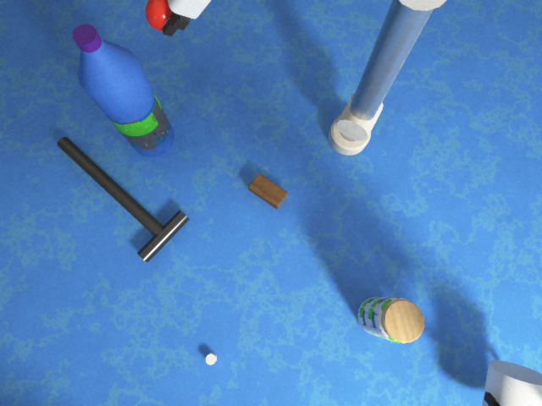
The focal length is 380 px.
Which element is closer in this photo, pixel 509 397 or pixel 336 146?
pixel 509 397

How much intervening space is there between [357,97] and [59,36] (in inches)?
26.17

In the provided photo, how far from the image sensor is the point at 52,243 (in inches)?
28.02

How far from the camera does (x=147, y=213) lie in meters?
0.711

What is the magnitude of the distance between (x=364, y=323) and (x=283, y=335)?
0.483 ft

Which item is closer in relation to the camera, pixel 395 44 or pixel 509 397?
pixel 395 44

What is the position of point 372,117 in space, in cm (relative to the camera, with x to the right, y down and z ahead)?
(17.7, -14.9, 65.8)

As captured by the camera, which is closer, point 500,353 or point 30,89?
point 500,353

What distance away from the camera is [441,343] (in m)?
0.690

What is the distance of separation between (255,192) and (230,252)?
0.409 feet

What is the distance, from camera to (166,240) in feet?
2.297

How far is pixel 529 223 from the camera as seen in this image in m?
0.751

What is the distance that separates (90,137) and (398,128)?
63.7cm

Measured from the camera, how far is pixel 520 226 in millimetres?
749

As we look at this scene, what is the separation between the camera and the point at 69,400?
0.648 meters

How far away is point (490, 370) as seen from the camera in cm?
59.8

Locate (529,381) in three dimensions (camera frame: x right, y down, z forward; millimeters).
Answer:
(387, 266, 562)
